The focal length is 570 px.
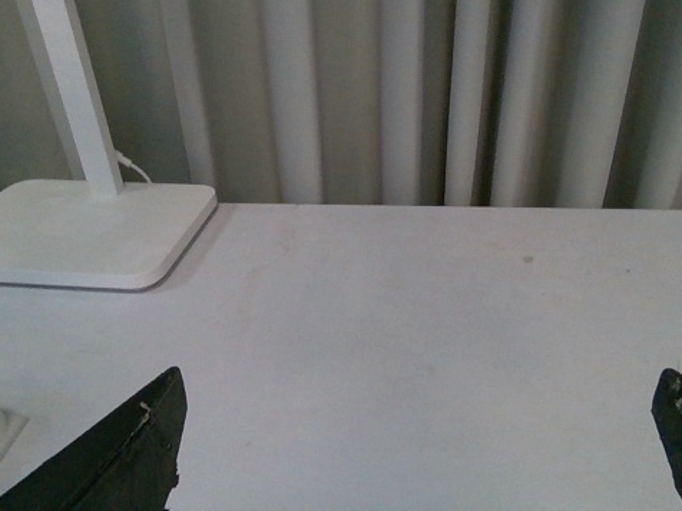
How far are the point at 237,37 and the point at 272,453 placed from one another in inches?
15.67

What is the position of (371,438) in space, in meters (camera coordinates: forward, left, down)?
(0.310, -0.017, 0.100)

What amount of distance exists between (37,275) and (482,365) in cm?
34.0

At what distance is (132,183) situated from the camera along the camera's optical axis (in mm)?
585

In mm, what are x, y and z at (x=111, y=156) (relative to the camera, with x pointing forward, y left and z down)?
(532, 212, -91)

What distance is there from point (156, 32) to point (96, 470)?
54.8 cm

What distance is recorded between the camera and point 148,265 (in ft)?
1.455

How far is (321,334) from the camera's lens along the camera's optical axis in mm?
392

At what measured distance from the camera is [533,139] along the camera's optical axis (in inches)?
20.67

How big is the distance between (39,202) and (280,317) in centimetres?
29.6

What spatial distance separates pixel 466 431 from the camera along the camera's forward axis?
1.021 ft

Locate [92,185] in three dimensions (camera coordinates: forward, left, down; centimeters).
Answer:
(54.5, 23.4, -6.6)

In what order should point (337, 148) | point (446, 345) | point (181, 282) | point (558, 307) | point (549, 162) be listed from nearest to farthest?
point (446, 345) → point (558, 307) → point (181, 282) → point (549, 162) → point (337, 148)

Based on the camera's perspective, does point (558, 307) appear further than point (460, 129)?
No

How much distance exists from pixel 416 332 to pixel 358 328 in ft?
0.130

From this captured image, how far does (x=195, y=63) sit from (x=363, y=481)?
0.415m

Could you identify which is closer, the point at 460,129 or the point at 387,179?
the point at 460,129

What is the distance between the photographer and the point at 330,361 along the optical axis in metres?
0.368

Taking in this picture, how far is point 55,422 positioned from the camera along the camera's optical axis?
0.329 m

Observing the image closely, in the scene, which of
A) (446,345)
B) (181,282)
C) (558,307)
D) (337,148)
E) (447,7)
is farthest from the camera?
(337,148)

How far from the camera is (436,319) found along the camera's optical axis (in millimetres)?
402

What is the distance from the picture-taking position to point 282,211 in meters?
0.572

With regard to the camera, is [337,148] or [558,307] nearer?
[558,307]
